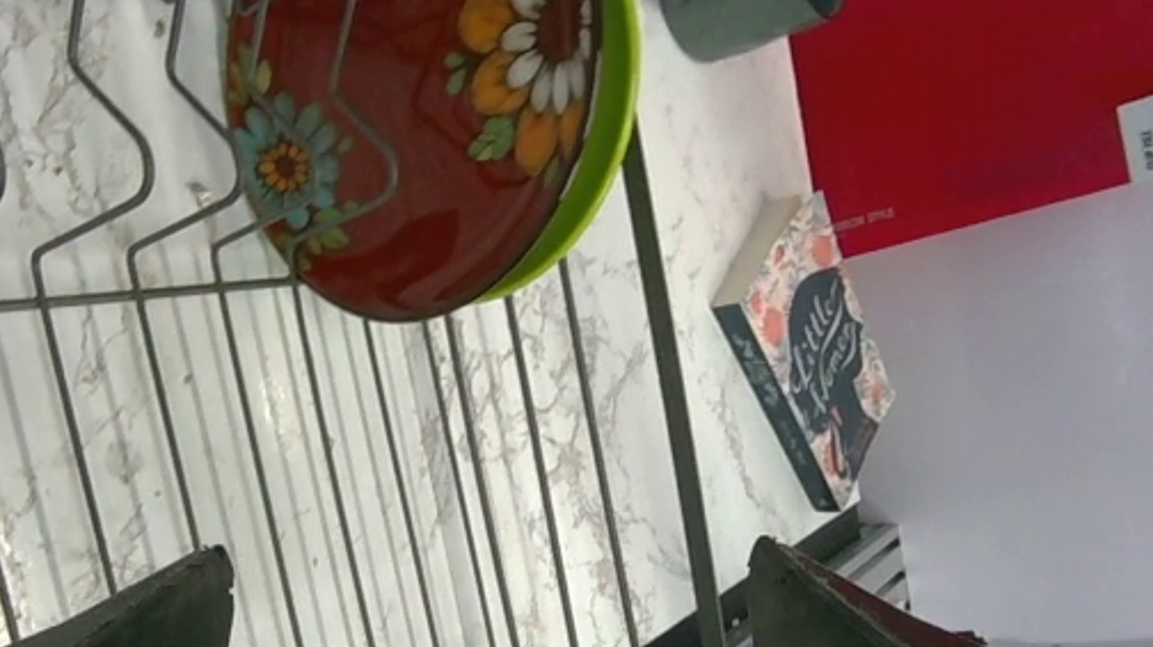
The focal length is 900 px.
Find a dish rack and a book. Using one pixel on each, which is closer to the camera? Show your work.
Dish rack: at (106, 389), depth ~ 29.7 cm
Book: at (788, 309), depth ~ 61.2 cm
Depths: 29.7 < 61.2
Closer: dish rack
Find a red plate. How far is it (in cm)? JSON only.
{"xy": [435, 108], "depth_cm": 28.9}
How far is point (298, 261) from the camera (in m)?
0.33
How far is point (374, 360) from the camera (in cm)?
38.0
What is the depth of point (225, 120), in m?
0.34
